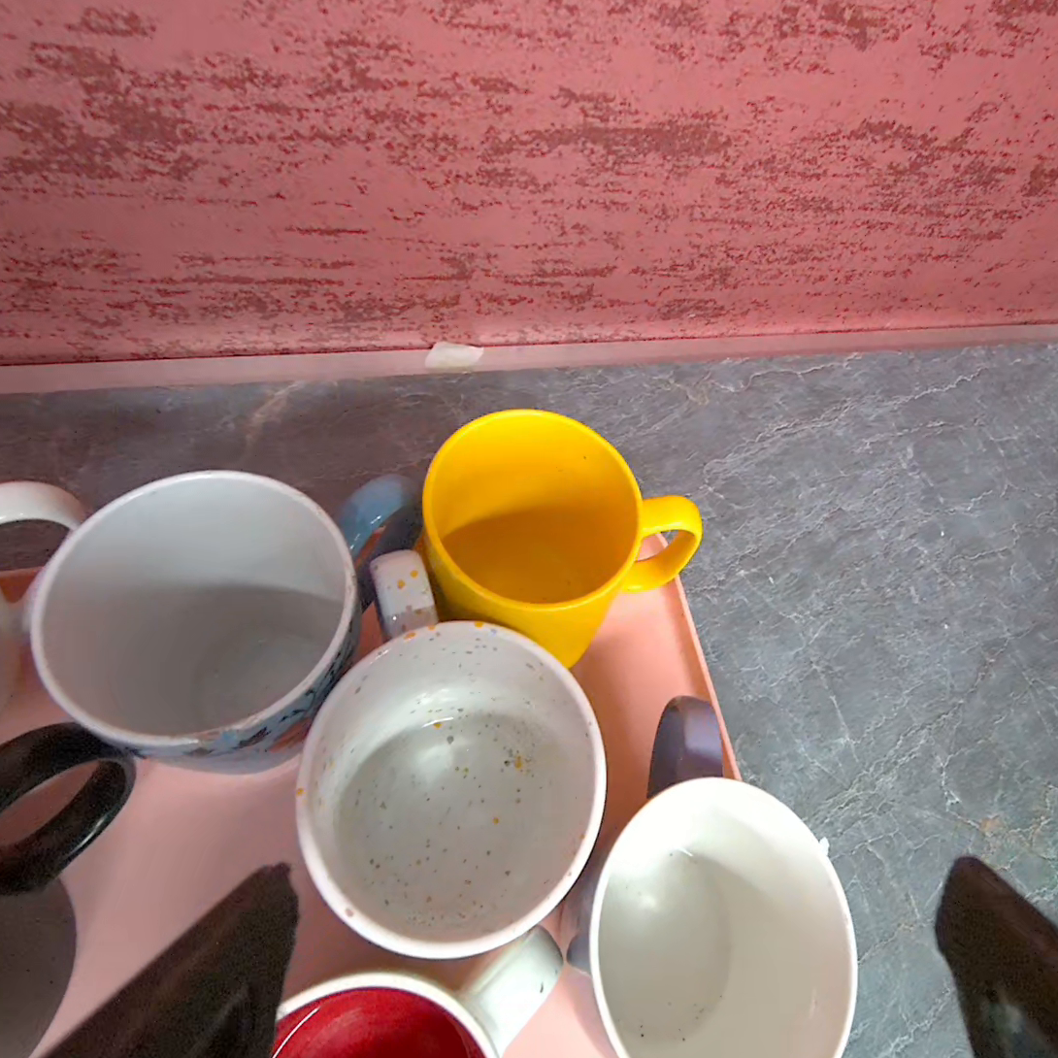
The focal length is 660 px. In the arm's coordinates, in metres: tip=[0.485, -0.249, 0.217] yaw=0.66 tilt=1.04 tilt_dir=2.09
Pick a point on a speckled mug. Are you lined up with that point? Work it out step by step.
Speckled mug: at (452, 758)
Going straight down, the gripper lands at: (524, 935)
Offset right in the picture ≈ -0.024 m
Offset up in the picture ≈ 0.063 m
Picture right, in the arm's axes = (cos(yaw), sin(yaw)) = (cos(0.66), sin(0.66)) = (0.790, 0.613)
Picture up, in the arm's axes = (-sin(yaw), cos(yaw)) = (-0.613, 0.790)
Move = offset right × picture right + offset up × picture up = -0.024 × (0.790, 0.613) + 0.063 × (-0.613, 0.790) = (-0.058, 0.035) m
New position = tip + move = (0.485, -0.249) + (-0.058, 0.035) = (0.427, -0.214) m
Length of the move = √((-0.058)² + 0.035²) = 0.068 m
Lined up (within 0.02 m)? 0.068 ≥ 0.02, so no
